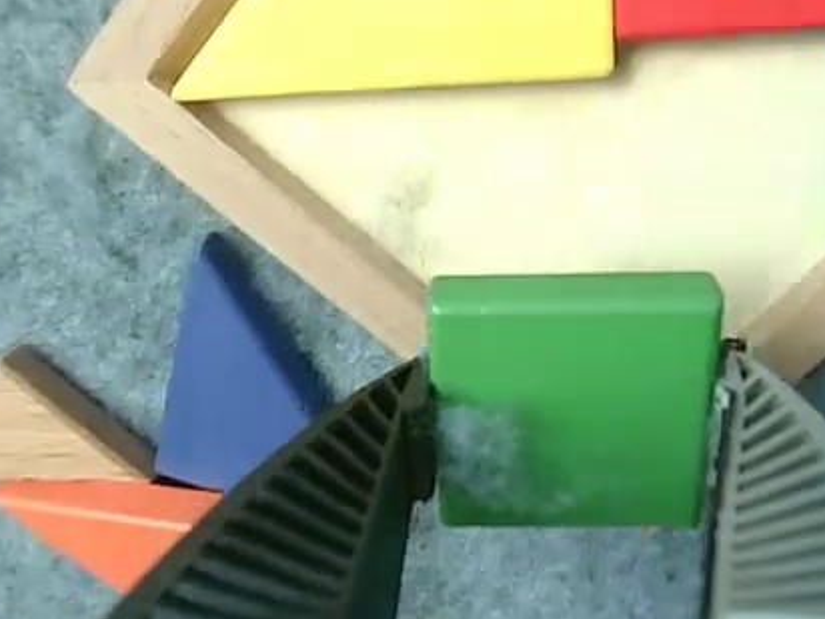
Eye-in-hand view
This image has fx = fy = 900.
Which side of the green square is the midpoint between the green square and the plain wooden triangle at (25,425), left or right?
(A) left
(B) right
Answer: A
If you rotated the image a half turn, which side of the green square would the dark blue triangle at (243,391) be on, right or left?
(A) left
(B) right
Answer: B
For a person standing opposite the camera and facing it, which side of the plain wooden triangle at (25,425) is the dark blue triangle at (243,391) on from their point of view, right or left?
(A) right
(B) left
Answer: B
